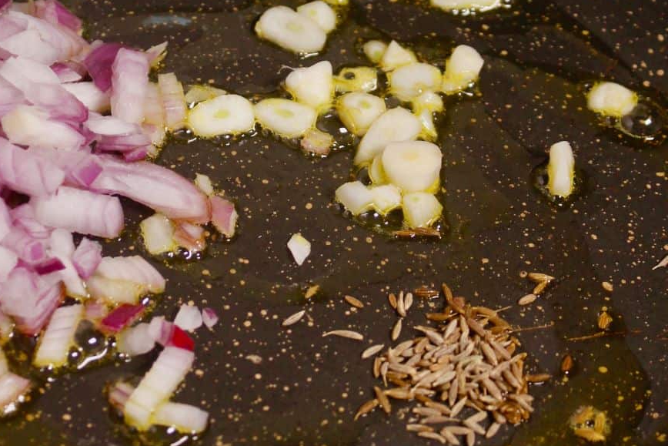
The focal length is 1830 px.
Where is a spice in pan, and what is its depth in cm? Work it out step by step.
Pixel: (458, 372)
Endpoints: (366, 350), (532, 397)
Span in the image = √((532 - 366)² + (397 - 350)²) = 173 px
True span ≈ 3.3 cm
Distance from the camera = focal length × true span / span in the image = 1830 × 3.3 / 173 = 34.9 cm
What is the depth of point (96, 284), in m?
0.366
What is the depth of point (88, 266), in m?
0.365
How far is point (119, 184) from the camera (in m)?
0.377
